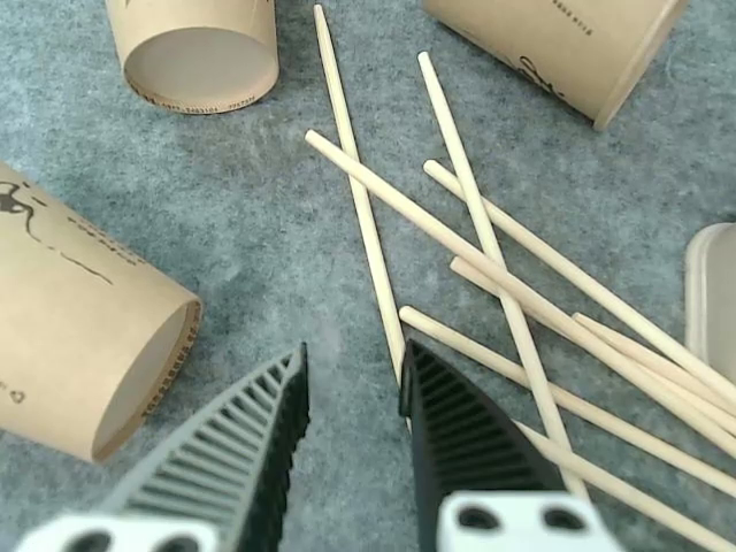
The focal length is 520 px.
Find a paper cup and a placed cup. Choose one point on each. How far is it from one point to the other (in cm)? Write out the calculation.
Paper cup: at (196, 56), depth ≈ 17.8 cm
Placed cup: at (587, 51), depth ≈ 16.6 cm
Gap in the image plane ≈ 12.8 cm
Depth gap = 17.8 - 16.6 = 1.2 cm
Total distance = √(gap in the image plane² + depth gap²) = √(12.8² + 1.2²) = 12.9 cm
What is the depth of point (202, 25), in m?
0.161
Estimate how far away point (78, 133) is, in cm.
20.5
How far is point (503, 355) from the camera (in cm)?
17.5
